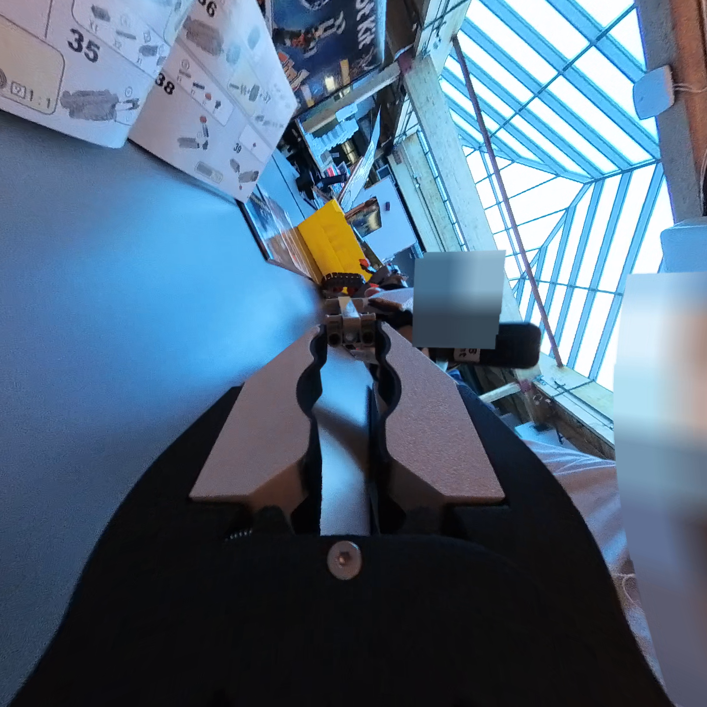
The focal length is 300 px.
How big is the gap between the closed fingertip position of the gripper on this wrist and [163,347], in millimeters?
98

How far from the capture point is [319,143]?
4.853 metres

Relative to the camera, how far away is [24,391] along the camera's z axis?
0.093 meters

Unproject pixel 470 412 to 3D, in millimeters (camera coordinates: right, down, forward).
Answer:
(33, 17, 84)

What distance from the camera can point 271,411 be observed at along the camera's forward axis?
0.279 ft

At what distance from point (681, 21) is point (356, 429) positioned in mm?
3006

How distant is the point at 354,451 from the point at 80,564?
0.285 metres

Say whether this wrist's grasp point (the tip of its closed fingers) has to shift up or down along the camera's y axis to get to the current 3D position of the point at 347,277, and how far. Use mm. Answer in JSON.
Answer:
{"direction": "up", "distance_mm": 140}

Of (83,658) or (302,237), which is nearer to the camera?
(83,658)

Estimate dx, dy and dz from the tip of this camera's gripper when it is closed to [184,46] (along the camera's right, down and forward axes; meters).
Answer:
(-0.107, -0.182, 0.037)

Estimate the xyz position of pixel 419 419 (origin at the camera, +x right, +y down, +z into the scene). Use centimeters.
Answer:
(1.8, 1.8, 8.2)

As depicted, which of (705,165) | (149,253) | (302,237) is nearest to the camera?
(149,253)

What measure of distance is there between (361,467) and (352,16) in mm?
443

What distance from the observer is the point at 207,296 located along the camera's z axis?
0.694 ft

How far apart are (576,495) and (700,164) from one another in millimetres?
2789

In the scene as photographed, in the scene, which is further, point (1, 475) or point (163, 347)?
point (163, 347)

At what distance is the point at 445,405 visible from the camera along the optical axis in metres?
0.087

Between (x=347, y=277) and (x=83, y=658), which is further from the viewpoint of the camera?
(x=347, y=277)

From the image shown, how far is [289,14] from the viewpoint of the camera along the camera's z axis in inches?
9.09

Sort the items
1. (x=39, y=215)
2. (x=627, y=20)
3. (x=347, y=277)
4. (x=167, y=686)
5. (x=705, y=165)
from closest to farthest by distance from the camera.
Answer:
1. (x=167, y=686)
2. (x=39, y=215)
3. (x=347, y=277)
4. (x=705, y=165)
5. (x=627, y=20)

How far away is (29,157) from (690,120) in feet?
10.043

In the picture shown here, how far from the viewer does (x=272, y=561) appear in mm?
50

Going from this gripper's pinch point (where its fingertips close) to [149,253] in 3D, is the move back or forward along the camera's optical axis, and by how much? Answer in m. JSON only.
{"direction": "forward", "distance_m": 0.022}

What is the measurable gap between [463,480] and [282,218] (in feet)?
1.867

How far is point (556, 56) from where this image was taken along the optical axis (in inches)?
185.34

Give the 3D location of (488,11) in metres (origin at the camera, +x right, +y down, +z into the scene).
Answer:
(2.172, -5.525, 4.788)

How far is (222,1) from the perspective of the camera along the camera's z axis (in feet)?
0.613
